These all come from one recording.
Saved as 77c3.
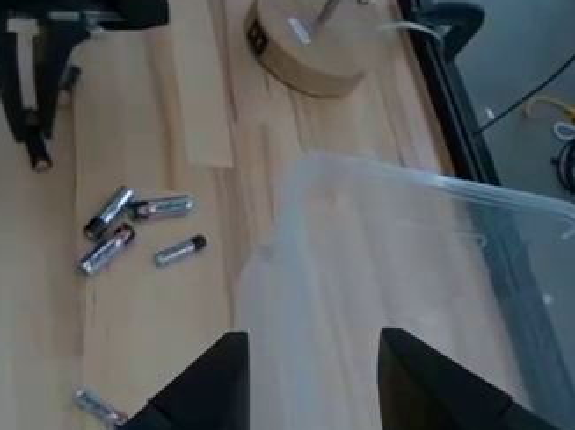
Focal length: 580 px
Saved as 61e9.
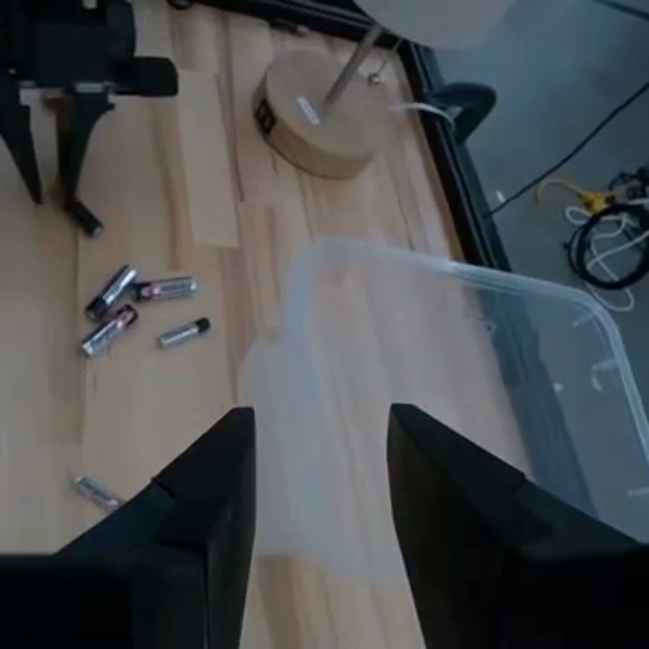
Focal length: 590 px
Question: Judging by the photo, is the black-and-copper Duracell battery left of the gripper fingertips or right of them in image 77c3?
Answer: left

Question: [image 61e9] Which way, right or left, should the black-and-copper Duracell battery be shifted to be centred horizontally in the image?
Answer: right

